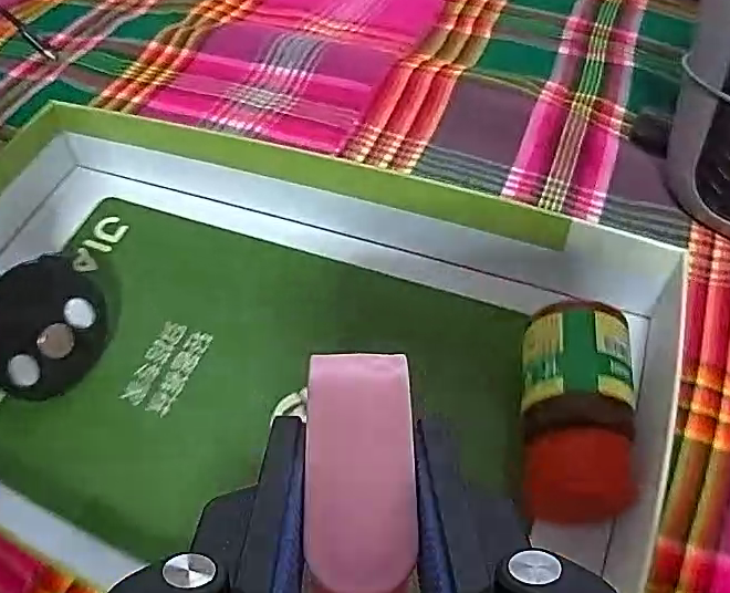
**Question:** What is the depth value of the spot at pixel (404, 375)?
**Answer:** about 0.115 m

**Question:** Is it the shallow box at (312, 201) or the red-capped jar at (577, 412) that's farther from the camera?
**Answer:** the shallow box

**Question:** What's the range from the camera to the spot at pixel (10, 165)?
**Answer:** about 0.231 m

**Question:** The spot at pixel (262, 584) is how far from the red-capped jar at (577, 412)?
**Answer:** about 0.108 m

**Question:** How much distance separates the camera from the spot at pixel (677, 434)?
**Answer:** about 0.189 m

